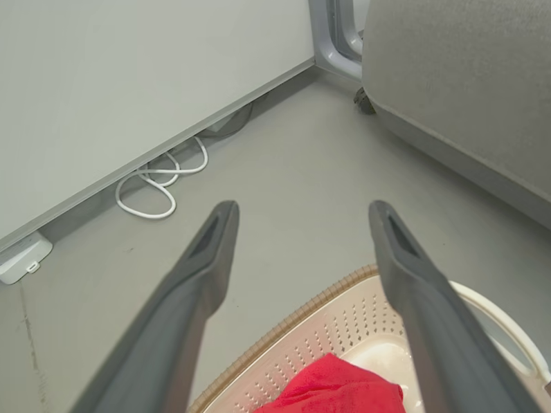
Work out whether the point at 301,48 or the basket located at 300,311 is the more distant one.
point at 301,48
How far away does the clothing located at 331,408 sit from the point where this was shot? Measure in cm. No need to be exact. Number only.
34
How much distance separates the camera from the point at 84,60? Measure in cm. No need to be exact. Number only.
50
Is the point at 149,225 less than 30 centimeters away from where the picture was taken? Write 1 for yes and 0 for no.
0
